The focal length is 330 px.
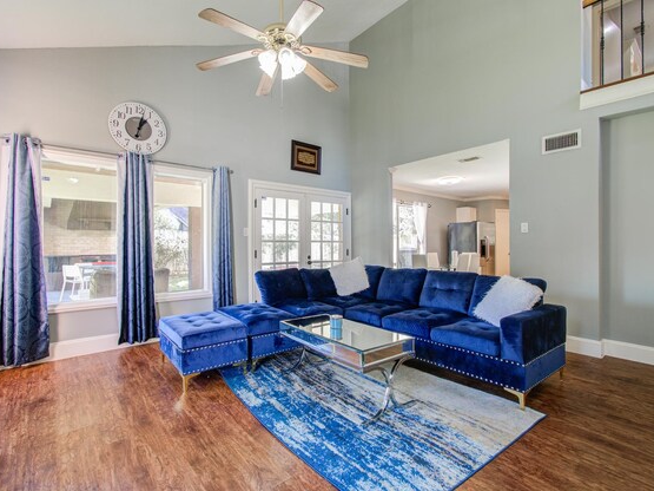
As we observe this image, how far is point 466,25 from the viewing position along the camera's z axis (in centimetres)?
431

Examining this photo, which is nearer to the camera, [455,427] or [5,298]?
[455,427]

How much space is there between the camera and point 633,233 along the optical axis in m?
3.39

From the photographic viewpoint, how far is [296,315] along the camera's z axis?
3.35 meters

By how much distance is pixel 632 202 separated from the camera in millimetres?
3388

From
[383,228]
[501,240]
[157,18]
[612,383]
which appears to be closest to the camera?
[612,383]

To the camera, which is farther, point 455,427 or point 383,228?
point 383,228

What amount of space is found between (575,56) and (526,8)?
865 millimetres

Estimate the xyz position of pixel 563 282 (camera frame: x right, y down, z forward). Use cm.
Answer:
(256, 40, 359)

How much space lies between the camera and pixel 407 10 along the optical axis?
5018mm

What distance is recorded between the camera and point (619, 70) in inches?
180

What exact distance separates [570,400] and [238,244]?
3.90m

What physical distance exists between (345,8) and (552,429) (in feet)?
18.0

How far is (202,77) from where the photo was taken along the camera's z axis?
4277 millimetres

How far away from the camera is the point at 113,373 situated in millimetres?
2979

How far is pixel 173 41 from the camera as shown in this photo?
3897 millimetres

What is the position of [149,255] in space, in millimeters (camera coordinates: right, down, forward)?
(-2046, 114, 3774)

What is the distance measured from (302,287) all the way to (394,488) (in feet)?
8.79

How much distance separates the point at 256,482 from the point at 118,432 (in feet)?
3.44

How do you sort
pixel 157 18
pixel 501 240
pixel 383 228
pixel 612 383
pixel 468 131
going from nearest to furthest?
pixel 612 383, pixel 157 18, pixel 468 131, pixel 383 228, pixel 501 240

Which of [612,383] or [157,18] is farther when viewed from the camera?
[157,18]

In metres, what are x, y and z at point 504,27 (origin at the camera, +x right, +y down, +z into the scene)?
(2.13, -2.60, 3.97)

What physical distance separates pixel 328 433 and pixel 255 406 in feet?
2.02
